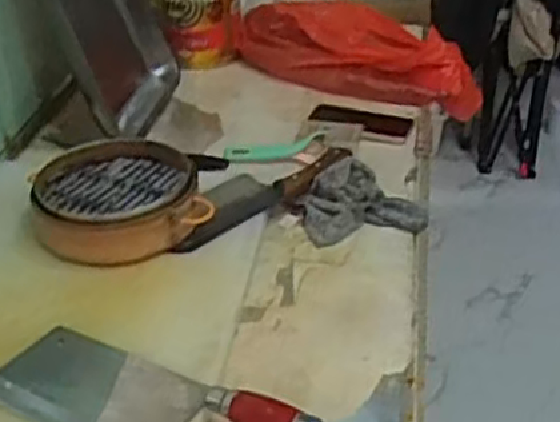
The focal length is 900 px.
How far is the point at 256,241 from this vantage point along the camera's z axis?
994mm

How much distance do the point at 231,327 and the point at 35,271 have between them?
214 millimetres

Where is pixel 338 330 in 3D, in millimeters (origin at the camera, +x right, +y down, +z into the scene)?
(57, 117, 889)

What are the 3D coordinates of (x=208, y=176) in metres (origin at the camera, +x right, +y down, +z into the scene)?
(-0.084, -0.040, 1.071)

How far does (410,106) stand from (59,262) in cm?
62.5

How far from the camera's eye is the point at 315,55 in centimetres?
137.9

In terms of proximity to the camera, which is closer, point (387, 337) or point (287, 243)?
point (387, 337)

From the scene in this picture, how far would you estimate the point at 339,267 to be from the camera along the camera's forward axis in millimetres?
970

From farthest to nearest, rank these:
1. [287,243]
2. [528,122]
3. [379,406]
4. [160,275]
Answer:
[528,122], [287,243], [160,275], [379,406]

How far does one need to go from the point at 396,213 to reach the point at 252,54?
0.491 m

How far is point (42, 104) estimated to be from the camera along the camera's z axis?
1166 mm

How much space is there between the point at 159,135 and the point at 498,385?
36.05 inches

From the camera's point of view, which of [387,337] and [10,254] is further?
[10,254]

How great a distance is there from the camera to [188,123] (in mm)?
1343

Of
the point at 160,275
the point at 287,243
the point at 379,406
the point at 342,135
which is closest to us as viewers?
the point at 379,406

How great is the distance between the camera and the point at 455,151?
106.55 inches

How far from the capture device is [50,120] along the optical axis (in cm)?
117.2

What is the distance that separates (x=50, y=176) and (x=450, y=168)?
5.823 feet

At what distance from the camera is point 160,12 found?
142.9cm

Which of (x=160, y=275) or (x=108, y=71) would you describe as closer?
(x=160, y=275)

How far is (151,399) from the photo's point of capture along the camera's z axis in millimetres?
776

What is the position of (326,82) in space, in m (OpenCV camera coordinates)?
(0.069, -0.195, 1.354)

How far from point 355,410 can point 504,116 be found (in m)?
1.778
